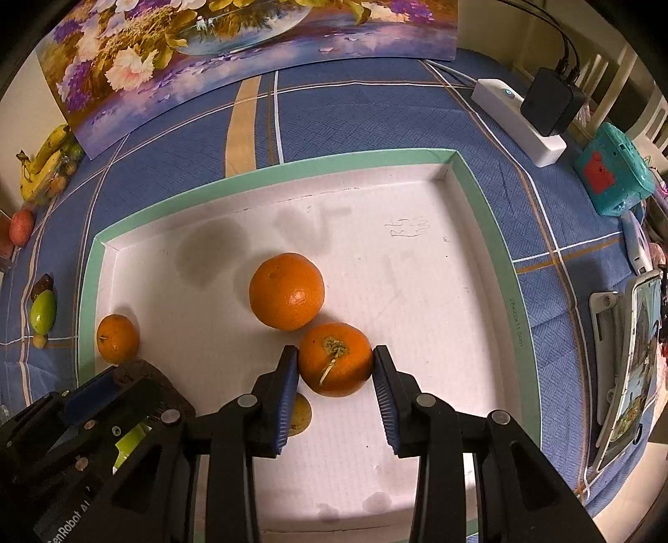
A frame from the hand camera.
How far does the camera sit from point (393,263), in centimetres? 14.6
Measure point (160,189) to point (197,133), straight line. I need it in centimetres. 7.1
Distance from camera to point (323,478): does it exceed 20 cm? no
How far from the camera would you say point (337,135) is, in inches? 6.9
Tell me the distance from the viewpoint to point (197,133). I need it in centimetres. 19.6
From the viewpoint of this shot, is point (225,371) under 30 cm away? yes
